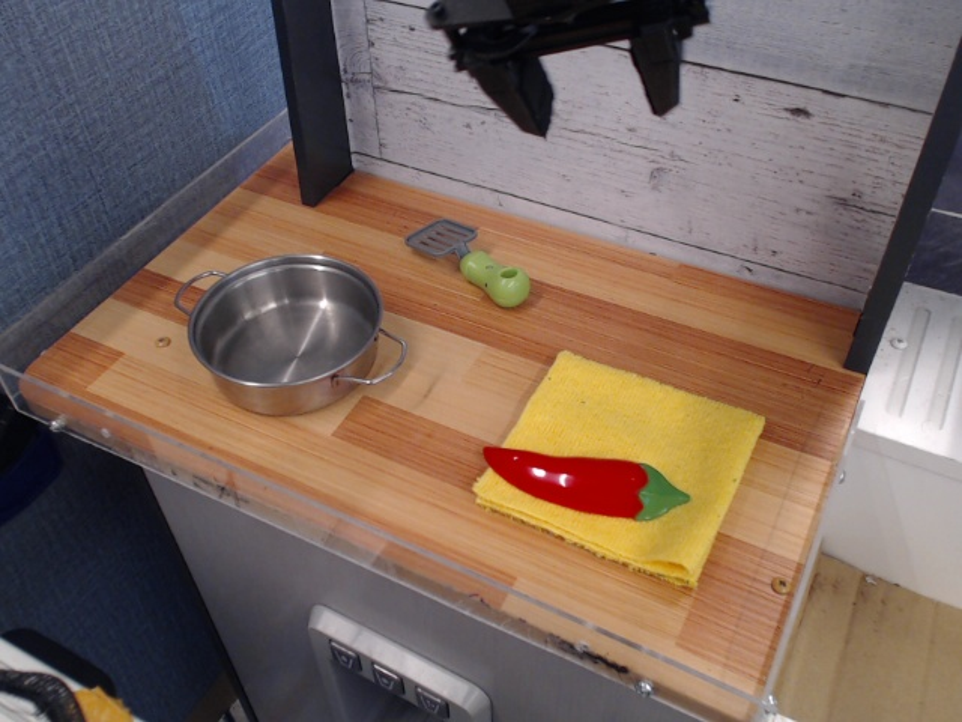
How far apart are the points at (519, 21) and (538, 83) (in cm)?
5.5
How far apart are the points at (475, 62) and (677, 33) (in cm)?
7.6
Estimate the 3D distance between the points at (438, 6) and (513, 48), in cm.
3.3
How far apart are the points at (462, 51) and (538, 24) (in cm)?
4.4
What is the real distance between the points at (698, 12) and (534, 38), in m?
0.062
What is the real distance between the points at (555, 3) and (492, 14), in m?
0.027
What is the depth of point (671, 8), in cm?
32.6
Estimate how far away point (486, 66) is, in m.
0.352
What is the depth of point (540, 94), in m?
0.386
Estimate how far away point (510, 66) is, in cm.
35.5
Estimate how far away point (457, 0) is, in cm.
34.8
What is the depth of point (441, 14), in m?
0.349
